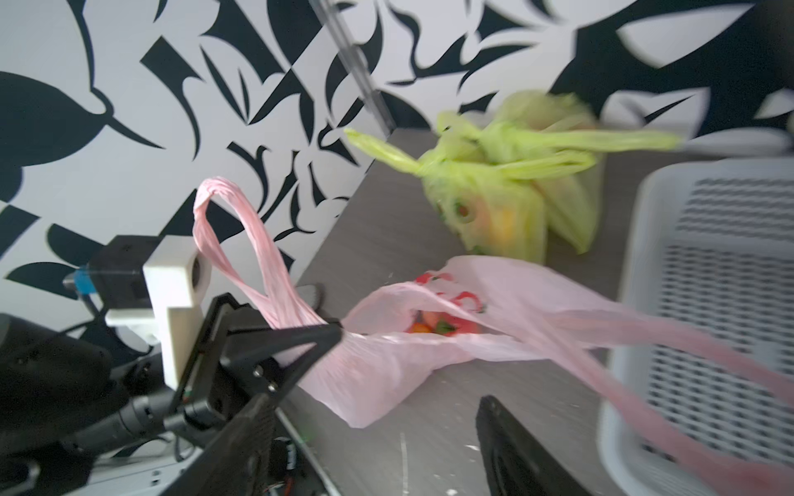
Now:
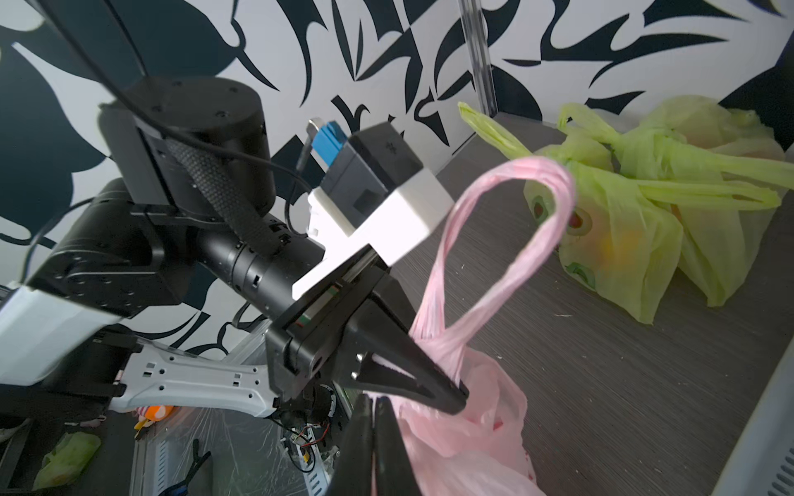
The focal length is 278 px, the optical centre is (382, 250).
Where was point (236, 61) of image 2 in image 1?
[106, 128]
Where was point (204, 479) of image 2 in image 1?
out of view
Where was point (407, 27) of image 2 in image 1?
[288, 68]
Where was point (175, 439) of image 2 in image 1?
out of view
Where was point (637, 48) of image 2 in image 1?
[480, 60]
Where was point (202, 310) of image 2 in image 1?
hidden
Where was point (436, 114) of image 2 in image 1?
[338, 141]
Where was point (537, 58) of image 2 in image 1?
[411, 78]
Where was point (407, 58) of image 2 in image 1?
[296, 96]
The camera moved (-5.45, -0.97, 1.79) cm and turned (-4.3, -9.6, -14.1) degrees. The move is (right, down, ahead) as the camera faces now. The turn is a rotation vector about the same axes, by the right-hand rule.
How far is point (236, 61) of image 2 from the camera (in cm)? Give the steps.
Same point in image 1: (106, 128)
Lens distortion: small, but non-square pixels can throw off triangulation
Depth by eye ~ 46.8 cm
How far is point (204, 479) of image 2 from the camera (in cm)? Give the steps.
Same point in image 1: out of view, so can't triangulate
Depth by eye ~ 55.9 cm
